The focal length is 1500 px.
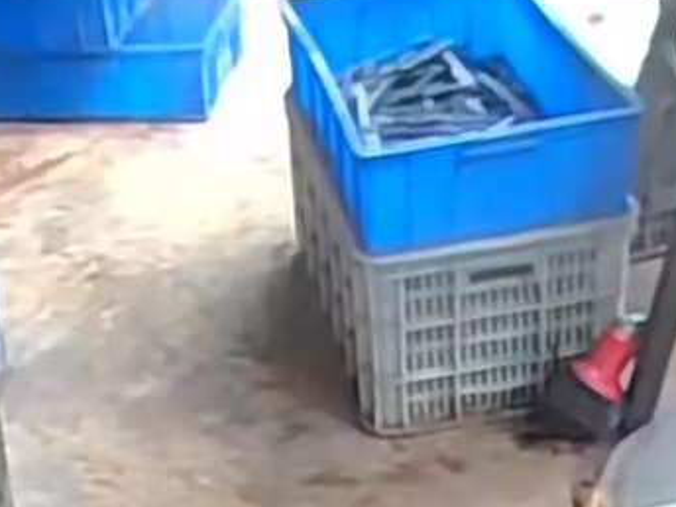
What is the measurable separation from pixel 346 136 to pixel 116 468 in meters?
0.57

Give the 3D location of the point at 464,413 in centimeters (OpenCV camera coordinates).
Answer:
(17.7, 22.4, 212.2)

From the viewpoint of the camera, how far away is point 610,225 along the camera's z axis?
208.3 cm

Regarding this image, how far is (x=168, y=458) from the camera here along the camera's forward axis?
6.911 feet

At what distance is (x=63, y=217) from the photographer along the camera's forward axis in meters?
2.92

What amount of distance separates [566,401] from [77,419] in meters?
0.71

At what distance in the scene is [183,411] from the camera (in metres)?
2.29

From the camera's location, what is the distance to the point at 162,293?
8.516ft

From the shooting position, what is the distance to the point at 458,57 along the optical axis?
7.893 feet

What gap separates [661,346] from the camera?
2258mm

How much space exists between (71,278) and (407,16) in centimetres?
73.6

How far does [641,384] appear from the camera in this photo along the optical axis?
2.13 meters

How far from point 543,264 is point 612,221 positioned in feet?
0.38

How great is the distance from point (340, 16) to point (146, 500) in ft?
2.62

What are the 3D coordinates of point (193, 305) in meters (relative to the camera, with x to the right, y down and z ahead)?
(-0.247, 0.088, 2.566)

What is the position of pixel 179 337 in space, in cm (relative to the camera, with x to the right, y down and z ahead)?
(-26.2, 13.8, 248.5)

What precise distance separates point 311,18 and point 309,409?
1.922 feet

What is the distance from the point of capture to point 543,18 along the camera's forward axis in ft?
7.62
